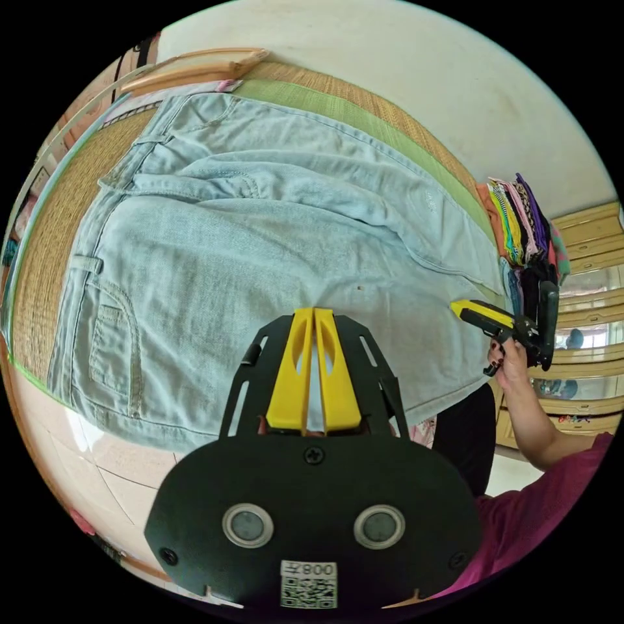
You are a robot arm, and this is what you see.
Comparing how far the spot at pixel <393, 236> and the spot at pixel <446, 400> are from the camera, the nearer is the spot at pixel <393, 236>.
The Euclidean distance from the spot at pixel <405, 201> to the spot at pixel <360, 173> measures 13.9 cm.
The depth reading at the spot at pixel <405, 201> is 35.6 cm.
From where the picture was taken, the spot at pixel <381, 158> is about 34.2 cm away.
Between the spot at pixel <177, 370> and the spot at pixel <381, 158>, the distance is 59.4 cm.
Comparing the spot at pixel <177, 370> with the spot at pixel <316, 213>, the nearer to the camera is the spot at pixel <177, 370>.
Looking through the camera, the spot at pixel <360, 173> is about 29.8 cm away.
